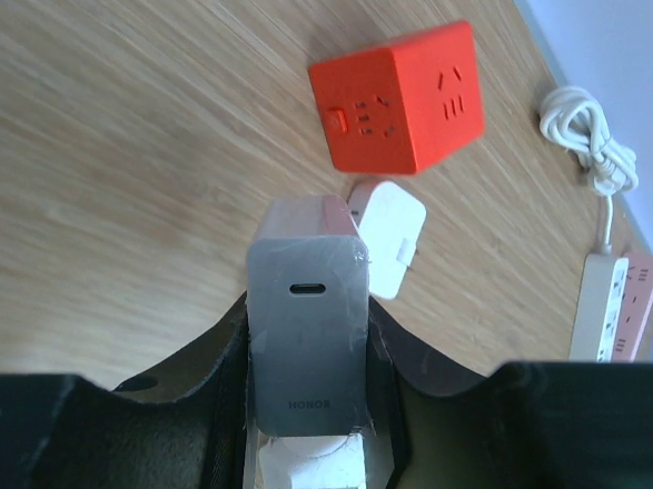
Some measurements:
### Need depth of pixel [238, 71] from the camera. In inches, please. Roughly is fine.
8

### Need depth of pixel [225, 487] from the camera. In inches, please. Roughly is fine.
3

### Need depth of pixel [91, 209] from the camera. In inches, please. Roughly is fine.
7

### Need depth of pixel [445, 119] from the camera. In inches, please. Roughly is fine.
8

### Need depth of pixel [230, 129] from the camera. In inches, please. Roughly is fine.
8

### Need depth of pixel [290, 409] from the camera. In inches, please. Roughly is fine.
4

